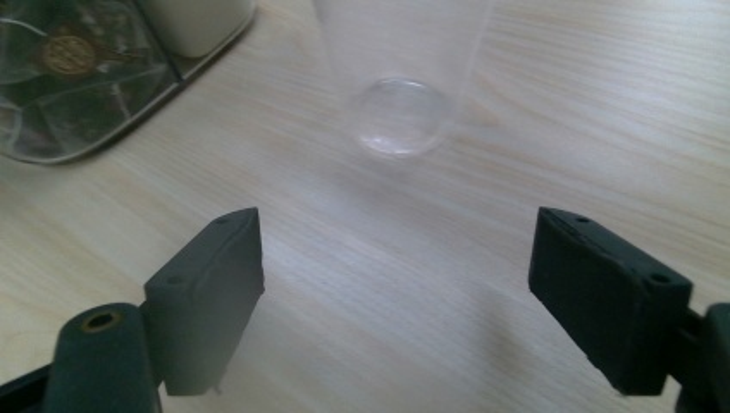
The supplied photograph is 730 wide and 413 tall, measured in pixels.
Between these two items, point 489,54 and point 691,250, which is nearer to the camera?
point 691,250

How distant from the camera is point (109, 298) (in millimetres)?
136

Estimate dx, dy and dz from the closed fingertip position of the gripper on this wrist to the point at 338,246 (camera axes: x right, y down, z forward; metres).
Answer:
(-0.019, 0.009, 0.029)

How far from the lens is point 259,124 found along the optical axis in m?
0.176

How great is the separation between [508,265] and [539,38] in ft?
0.434

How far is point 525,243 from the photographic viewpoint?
138 mm

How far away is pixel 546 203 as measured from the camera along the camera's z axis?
0.480ft

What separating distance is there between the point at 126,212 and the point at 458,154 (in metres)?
0.142

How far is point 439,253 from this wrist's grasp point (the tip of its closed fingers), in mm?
34

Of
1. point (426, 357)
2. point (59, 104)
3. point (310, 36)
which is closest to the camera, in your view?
point (426, 357)

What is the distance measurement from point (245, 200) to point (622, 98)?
0.577 feet

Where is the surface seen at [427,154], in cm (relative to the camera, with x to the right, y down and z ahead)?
(2.7, -2.2, 16.2)

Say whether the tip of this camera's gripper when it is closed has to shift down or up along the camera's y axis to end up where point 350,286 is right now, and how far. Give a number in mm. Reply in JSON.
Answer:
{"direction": "down", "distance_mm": 22}

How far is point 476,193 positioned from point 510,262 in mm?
31

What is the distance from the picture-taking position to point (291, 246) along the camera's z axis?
14.3cm

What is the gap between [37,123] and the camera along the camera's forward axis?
0.488ft

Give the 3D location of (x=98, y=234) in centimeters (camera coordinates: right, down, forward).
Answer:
(-10.7, 1.2, 15.0)

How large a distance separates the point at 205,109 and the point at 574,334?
0.581 ft

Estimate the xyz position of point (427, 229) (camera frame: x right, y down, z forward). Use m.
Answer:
(0.024, 0.009, 0.143)

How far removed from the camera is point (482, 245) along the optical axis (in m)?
0.139

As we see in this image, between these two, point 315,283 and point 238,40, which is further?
point 238,40

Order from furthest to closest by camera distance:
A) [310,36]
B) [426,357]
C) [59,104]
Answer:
[310,36] → [59,104] → [426,357]

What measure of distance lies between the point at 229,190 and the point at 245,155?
1.8cm

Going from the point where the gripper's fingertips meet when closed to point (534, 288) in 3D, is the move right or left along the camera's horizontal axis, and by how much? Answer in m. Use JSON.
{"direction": "right", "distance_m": 0.035}

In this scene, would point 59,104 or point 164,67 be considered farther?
point 164,67

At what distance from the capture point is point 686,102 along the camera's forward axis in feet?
0.553

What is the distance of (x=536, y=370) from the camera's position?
0.382 feet
